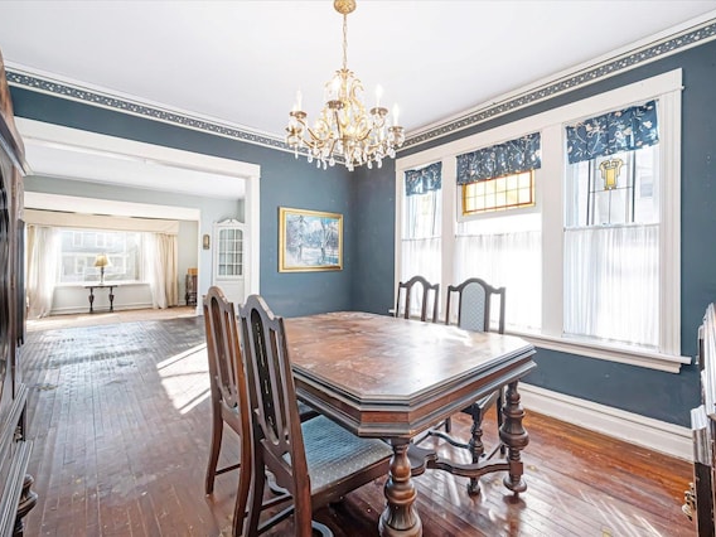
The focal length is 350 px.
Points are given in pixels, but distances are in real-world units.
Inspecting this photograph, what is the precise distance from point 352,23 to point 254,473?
8.26 feet

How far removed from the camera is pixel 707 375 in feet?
2.96

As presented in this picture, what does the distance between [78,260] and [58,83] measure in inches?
272

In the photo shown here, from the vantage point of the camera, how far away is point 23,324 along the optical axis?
1473 mm

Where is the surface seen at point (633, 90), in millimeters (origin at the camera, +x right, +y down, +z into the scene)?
(1925, -1244, 2360)

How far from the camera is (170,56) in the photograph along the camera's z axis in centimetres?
258

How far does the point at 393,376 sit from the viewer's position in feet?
4.37

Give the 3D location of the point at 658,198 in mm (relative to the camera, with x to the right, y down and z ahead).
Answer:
(2038, -473, 2284)

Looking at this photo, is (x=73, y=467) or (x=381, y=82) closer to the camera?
(x=73, y=467)

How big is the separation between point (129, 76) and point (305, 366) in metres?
2.91

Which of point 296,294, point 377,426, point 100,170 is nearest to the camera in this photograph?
point 377,426

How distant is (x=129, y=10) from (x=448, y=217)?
2.92 meters

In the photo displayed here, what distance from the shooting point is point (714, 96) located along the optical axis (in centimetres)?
207

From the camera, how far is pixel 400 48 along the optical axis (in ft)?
8.00

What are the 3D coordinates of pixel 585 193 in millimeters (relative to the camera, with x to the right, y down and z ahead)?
(1785, -587, 2662)

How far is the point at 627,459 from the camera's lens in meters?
2.13

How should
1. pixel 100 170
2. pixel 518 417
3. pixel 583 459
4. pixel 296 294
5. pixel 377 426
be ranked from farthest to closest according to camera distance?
pixel 100 170 → pixel 296 294 → pixel 583 459 → pixel 518 417 → pixel 377 426

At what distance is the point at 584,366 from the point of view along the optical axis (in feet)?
8.61

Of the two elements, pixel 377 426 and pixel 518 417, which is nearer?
pixel 377 426

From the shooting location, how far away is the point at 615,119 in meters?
2.48

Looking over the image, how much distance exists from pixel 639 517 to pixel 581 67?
9.56 feet

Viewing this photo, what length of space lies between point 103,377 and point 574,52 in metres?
5.25

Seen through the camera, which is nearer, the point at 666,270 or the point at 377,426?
the point at 377,426
